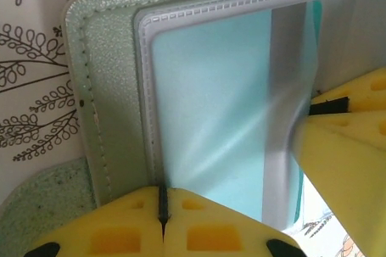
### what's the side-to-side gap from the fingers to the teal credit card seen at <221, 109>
Right 1.7cm.

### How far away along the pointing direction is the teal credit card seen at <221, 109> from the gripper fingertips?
1.1cm.

